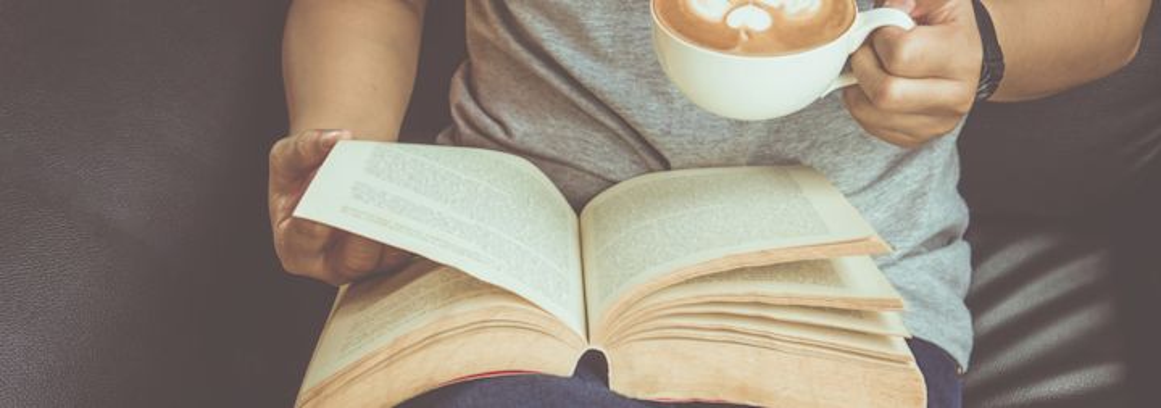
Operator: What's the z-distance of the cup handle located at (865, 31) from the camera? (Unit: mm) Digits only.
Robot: 600
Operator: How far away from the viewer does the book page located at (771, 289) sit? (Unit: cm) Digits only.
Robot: 62.3
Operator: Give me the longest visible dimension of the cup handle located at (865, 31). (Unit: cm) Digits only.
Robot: 5.1
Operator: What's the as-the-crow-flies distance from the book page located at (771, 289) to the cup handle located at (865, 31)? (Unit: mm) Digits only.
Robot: 129
